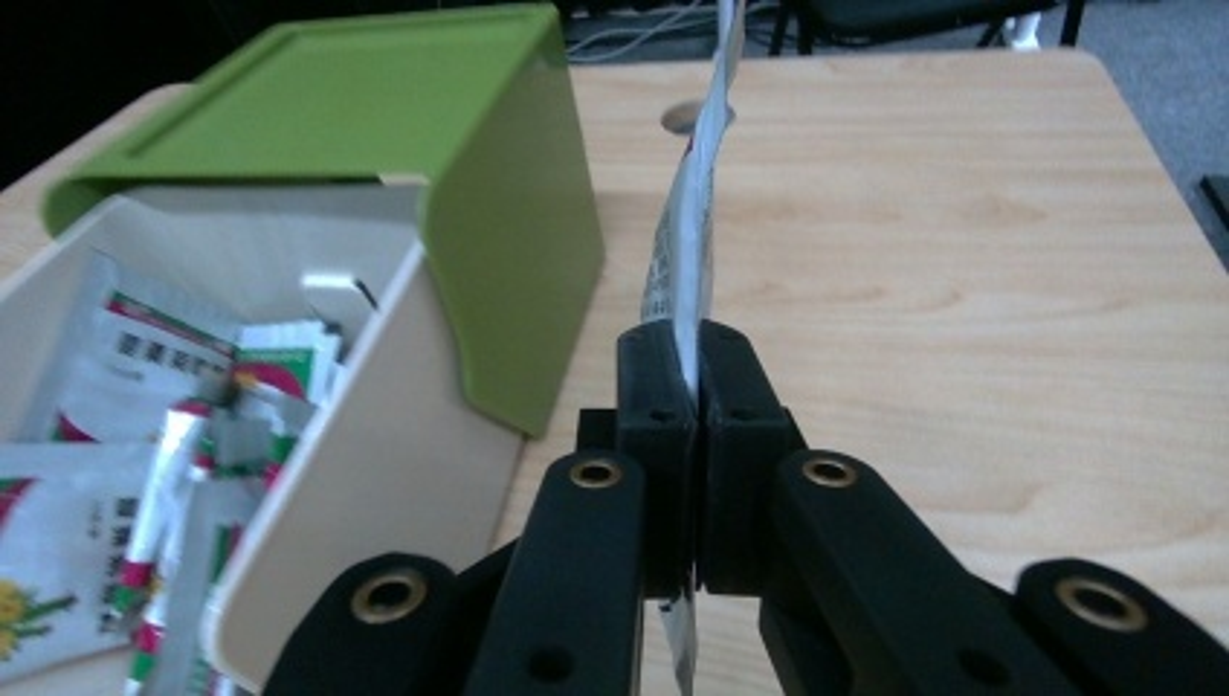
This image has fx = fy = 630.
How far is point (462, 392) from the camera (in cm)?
20.2
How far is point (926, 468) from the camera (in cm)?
23.2
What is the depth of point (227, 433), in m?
0.196
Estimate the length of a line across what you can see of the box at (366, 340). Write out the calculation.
Real size ≈ 20.0 cm
Opposite edges: (187, 93), (497, 520)
Size in the image = √((497 - 187)² + (520 - 93)²) = 528 px
